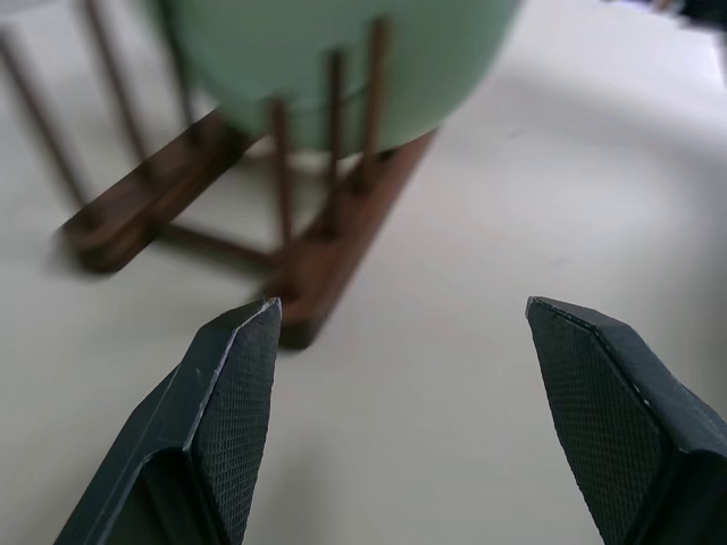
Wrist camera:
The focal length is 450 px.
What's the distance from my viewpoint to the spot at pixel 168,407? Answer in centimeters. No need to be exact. 6 cm
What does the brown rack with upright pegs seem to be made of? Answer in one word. Wood
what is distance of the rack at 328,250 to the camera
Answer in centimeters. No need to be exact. 19 cm
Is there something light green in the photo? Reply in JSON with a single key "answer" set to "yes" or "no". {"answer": "yes"}
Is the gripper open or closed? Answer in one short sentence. The gripper is open.
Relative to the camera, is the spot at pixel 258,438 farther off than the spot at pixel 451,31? No
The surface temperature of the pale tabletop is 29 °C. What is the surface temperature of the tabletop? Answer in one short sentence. The tabletop's surface temperature is 29 °C.
